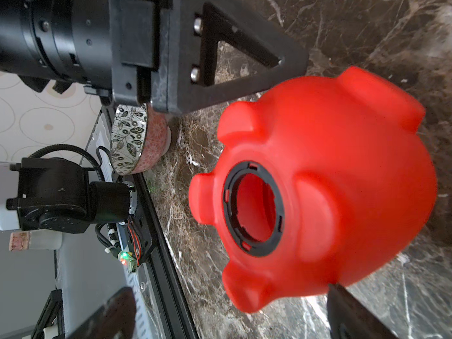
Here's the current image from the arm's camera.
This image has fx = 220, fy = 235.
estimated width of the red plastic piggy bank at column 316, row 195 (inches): 4
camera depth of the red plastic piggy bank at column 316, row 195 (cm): 8
